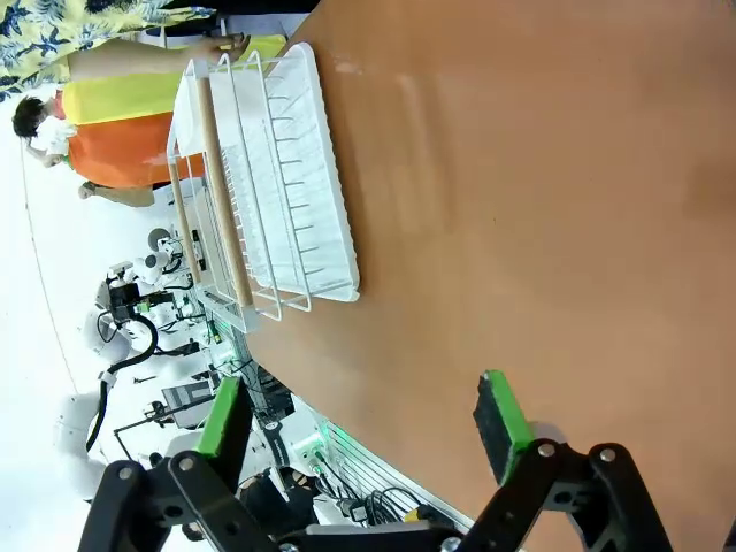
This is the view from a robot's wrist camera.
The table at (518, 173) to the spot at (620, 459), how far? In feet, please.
0.7
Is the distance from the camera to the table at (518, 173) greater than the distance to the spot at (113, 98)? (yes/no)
no
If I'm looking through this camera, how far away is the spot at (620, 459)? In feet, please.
0.3
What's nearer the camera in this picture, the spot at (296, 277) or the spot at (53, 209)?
spot at (296, 277)
